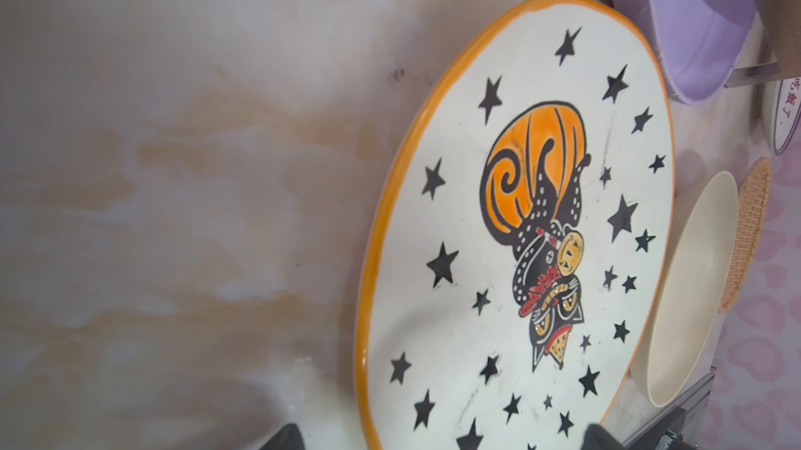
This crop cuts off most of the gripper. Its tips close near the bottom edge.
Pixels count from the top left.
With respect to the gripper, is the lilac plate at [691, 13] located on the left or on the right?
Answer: It's right for the lilac plate at [691, 13].
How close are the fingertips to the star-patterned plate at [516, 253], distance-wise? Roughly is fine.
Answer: 8cm, roughly.
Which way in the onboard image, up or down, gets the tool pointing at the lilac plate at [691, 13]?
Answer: Go up to aim at the lilac plate at [691, 13].
